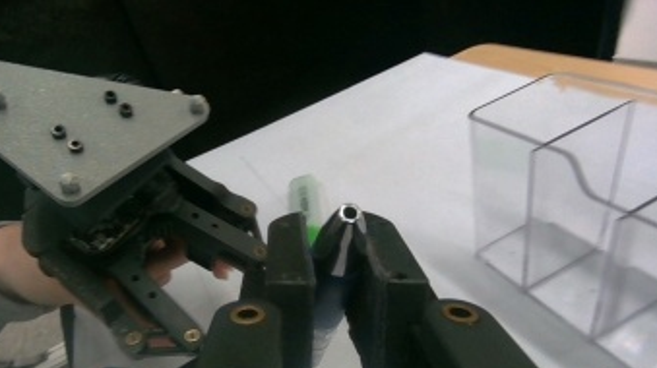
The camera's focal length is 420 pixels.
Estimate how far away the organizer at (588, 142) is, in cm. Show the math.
Physical size: about 13.1 cm
Opposite edges: (585, 78), (585, 336)
Size in pixels = 336 - 78 = 258 px
Distance from the camera = focal length * physical size / size in pixels = 420 * 13.1 / 258 = 21.3 cm
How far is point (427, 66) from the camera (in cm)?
54.0
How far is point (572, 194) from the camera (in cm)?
17.7
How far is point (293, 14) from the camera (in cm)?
121.3
